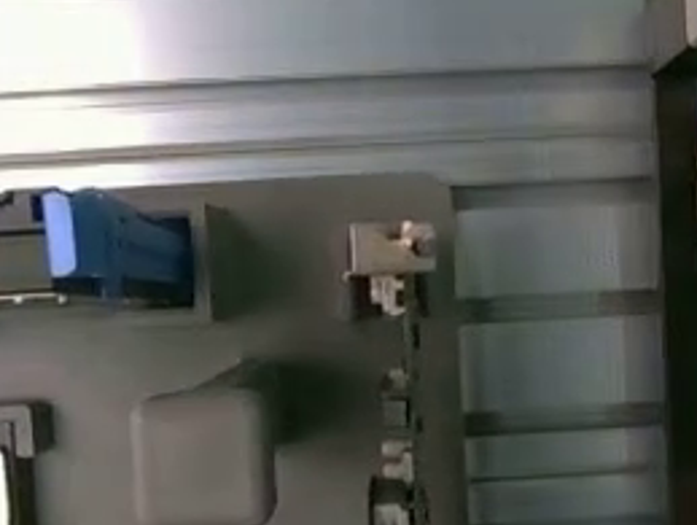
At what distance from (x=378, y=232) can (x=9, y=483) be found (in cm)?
17.8

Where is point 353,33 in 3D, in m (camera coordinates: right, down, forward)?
(0.002, -0.079, 0.374)

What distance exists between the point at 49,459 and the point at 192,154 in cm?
11.6

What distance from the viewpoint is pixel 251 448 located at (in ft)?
0.738

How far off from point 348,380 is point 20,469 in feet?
0.374

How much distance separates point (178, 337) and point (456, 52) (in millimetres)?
138

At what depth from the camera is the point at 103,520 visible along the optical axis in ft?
1.196

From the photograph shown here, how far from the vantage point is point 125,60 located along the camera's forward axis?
37.5 centimetres

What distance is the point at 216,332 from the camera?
36.6 cm

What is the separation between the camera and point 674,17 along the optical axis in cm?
33.2

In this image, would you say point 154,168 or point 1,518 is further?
point 154,168

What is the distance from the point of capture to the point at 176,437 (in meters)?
0.225

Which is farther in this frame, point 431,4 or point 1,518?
point 431,4

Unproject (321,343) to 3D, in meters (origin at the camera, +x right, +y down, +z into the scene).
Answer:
(-0.009, 0.028, 0.366)

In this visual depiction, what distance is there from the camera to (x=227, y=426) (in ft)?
0.737

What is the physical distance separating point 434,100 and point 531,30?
42mm

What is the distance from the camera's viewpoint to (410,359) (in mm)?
294

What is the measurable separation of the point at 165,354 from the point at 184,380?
0.011 metres

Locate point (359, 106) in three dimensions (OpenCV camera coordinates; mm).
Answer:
(4, -54, 374)

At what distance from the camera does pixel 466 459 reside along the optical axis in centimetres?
36.9
